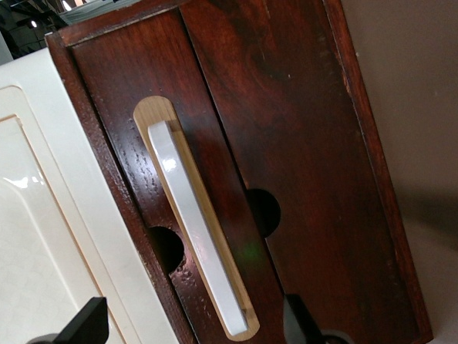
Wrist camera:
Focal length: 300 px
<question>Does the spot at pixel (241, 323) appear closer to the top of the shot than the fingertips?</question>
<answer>no</answer>
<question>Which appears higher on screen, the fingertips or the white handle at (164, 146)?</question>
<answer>the white handle at (164, 146)</answer>
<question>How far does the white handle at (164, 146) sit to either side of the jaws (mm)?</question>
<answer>20 left</answer>
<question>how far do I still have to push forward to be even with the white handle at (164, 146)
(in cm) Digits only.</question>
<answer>4.0</answer>
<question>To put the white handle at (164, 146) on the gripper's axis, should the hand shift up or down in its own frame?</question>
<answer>up</answer>
